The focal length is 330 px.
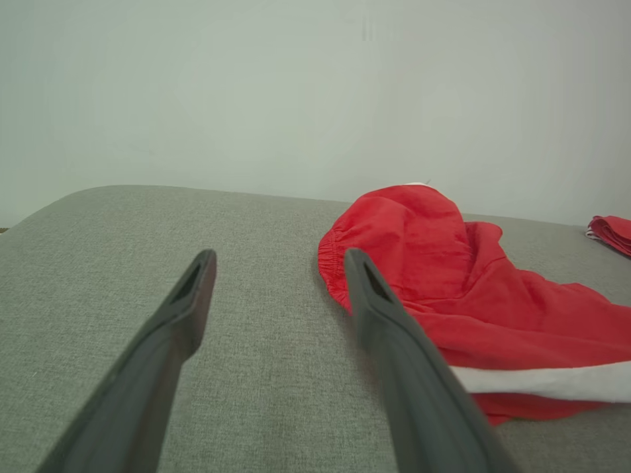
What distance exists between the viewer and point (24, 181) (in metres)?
0.563

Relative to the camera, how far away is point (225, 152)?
1.903 feet

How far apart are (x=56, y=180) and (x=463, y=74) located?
777 mm

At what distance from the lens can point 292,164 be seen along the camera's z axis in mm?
604

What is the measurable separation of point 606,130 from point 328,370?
0.731 metres

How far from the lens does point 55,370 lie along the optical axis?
0.180 metres

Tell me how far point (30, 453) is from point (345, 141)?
22.41 inches

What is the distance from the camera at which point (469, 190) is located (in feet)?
2.185

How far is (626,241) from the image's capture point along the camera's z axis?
441 millimetres

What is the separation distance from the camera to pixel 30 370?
17.7cm

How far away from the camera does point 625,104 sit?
24.10 inches

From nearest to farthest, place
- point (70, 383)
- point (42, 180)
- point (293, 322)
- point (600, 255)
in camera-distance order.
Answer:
point (70, 383), point (293, 322), point (600, 255), point (42, 180)

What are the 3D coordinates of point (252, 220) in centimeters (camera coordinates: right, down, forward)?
(-7.4, -1.8, 36.5)

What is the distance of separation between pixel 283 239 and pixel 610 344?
0.260m

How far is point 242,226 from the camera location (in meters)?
0.350

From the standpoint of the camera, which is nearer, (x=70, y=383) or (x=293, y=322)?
(x=70, y=383)

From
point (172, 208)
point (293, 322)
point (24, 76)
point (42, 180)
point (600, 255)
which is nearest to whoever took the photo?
point (293, 322)

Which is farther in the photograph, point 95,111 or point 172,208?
point 95,111

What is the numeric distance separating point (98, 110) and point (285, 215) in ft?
1.399

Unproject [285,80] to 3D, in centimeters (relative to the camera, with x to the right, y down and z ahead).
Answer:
(-5.2, -26.6, 53.8)

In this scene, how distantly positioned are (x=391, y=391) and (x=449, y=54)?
2.018 ft

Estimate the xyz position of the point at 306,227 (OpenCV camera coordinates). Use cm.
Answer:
(-1.1, -1.0, 36.6)

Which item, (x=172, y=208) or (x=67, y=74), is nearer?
(x=172, y=208)
